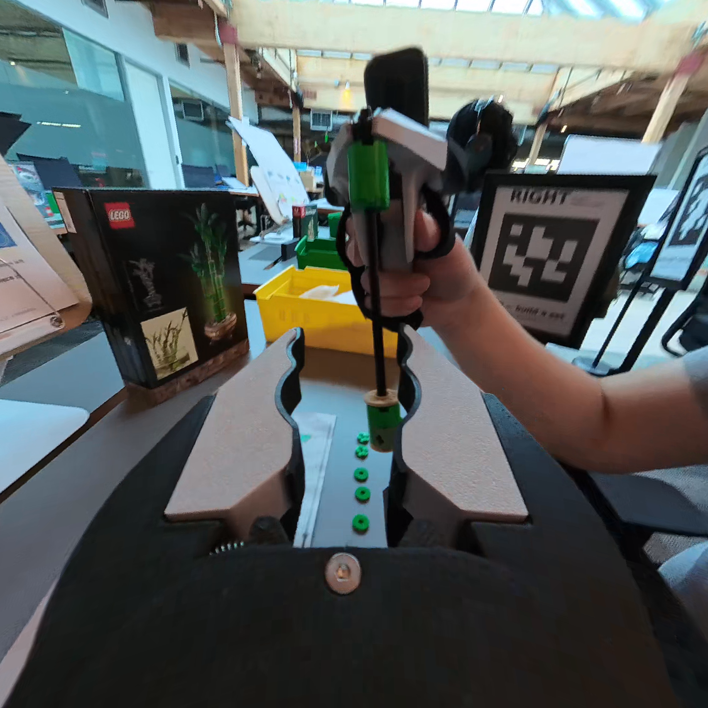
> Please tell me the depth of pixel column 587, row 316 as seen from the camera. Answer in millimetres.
597
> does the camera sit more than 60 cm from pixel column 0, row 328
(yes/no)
No.
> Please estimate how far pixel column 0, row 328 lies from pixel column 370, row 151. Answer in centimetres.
37.6
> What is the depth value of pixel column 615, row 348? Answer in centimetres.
239.4
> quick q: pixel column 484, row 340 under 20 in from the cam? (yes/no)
Yes.
